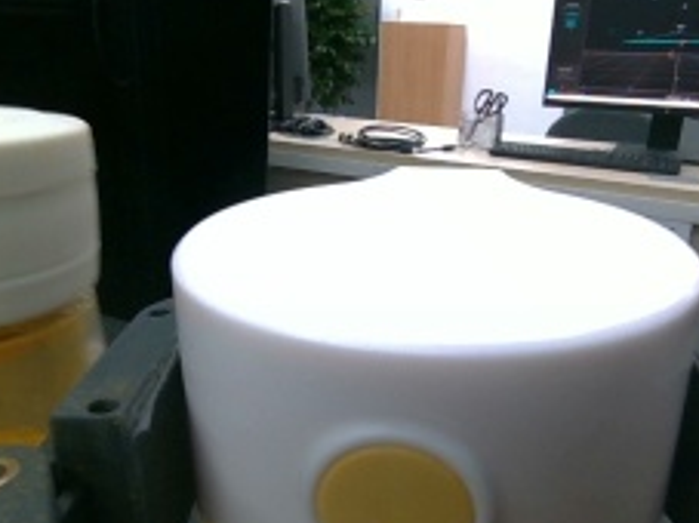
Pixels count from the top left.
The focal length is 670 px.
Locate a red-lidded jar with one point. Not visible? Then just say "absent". absent
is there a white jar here Yes
